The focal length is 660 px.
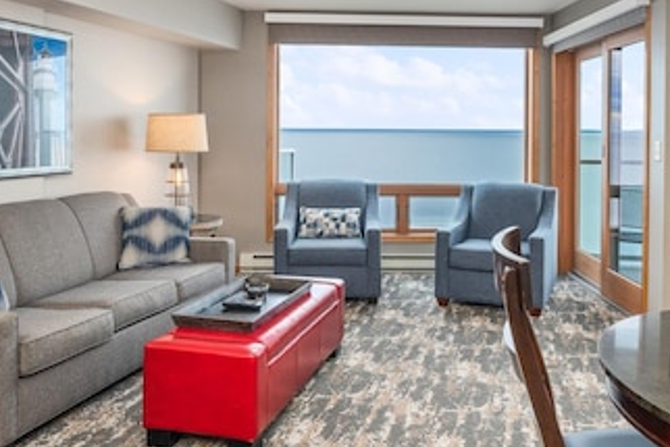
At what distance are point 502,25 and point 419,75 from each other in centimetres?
109

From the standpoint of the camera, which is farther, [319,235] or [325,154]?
[325,154]

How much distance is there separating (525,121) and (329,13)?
212 cm

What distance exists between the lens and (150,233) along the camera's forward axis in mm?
4393

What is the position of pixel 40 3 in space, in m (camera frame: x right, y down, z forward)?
(-1.72, -1.31, 3.95)

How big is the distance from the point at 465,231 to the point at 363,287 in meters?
0.97

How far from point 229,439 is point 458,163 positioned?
4399 mm

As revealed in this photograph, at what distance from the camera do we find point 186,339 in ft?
9.52

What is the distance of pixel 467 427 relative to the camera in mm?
2974

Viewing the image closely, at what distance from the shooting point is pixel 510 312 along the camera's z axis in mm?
1422

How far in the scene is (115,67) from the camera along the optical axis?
4954 millimetres

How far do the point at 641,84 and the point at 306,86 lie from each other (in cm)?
331

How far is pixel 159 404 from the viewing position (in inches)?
113

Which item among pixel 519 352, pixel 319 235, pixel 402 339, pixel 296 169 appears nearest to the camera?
pixel 519 352

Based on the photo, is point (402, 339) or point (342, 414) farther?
point (402, 339)

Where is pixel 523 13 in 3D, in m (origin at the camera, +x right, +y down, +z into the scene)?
(1.75, -1.96, 5.89)

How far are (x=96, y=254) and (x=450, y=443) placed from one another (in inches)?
97.7

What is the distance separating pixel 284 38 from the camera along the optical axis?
610 cm

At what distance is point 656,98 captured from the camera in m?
4.05

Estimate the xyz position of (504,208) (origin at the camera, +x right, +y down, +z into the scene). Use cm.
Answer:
(139, -13, 530)

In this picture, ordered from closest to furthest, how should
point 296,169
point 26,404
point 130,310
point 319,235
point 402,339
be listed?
point 26,404
point 130,310
point 402,339
point 319,235
point 296,169

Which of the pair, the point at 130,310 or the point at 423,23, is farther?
the point at 423,23

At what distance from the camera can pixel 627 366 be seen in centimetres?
152
